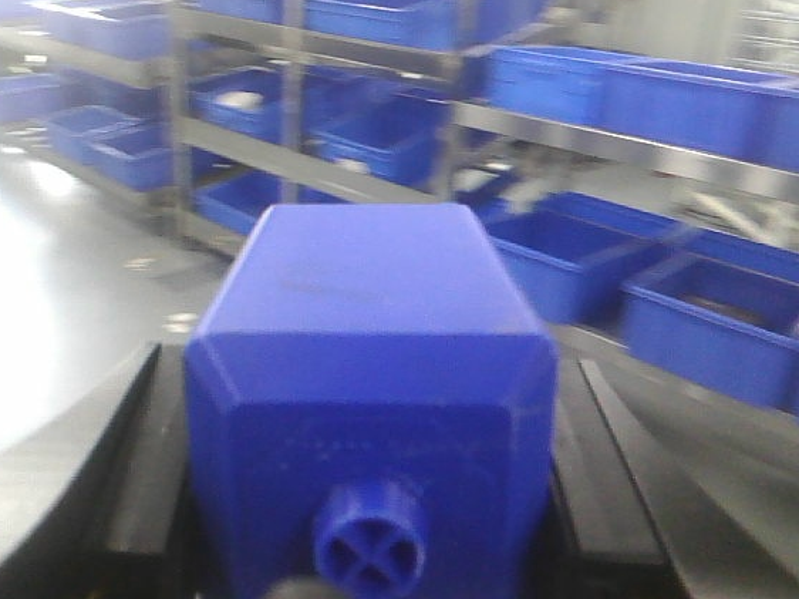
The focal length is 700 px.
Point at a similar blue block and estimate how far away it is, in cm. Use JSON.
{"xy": [367, 337], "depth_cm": 8.0}
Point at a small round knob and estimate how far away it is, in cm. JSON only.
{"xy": [370, 549], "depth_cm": 7.6}
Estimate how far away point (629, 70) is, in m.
1.567
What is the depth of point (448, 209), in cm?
12.5
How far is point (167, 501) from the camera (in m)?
0.080
